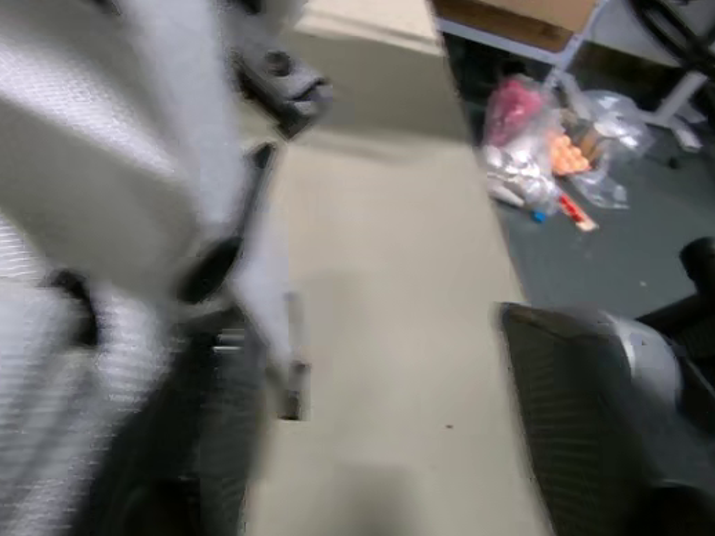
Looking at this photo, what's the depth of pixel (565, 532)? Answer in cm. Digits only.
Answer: 7.8
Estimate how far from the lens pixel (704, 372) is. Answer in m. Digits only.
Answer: 0.330
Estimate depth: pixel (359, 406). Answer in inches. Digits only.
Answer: 4.9
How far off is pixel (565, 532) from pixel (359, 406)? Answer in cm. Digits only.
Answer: 5.5
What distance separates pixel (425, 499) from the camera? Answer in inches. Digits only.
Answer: 4.5
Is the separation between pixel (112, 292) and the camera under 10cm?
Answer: yes
